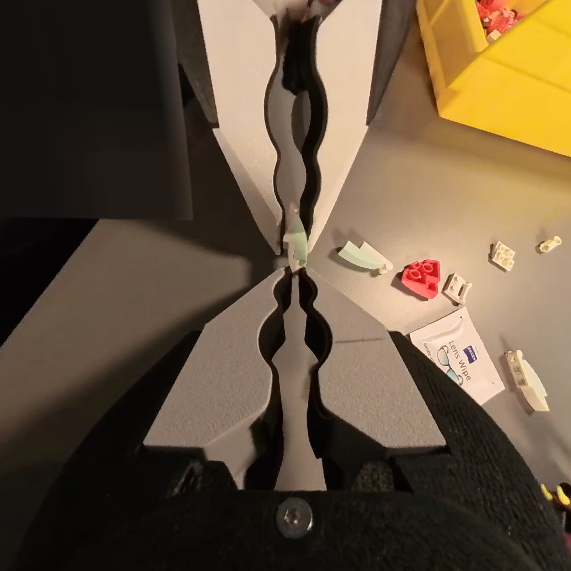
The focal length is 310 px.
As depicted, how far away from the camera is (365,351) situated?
86mm

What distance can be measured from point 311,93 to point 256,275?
8.5 centimetres

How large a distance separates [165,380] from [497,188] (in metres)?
0.279

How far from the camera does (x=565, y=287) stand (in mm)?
235

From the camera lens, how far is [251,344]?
90 millimetres

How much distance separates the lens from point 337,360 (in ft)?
0.274

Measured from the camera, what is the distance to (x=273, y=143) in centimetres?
13.1

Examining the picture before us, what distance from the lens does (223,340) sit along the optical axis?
92 mm

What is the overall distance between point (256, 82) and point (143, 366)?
120mm

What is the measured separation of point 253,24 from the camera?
11.3 cm

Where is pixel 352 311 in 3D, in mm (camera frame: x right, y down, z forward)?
(22, 9, 104)

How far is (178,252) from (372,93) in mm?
109

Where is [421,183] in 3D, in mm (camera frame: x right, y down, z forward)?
(96, -72, 222)

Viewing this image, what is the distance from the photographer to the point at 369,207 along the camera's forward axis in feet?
0.655

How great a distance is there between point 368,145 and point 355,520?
220mm

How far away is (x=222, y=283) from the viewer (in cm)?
15.5

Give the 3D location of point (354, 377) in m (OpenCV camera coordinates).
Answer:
(0.018, 0.024, 0.079)
